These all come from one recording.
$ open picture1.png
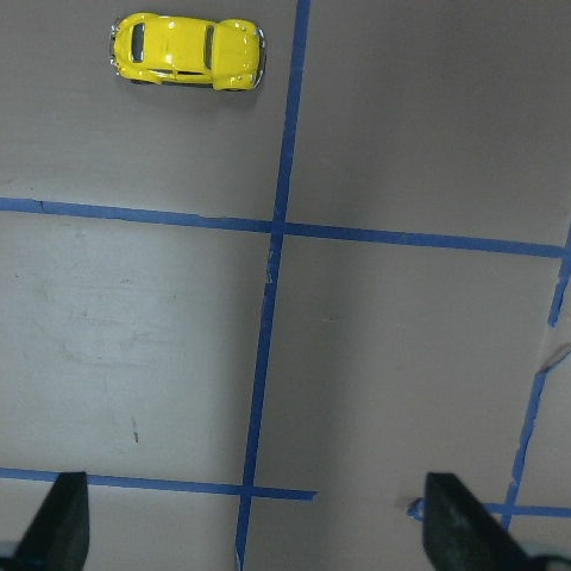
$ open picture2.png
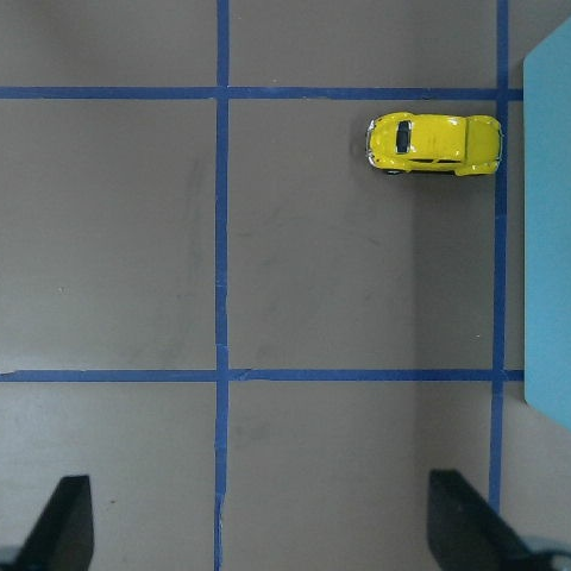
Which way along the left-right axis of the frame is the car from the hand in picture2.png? right
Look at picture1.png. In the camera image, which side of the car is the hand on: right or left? right
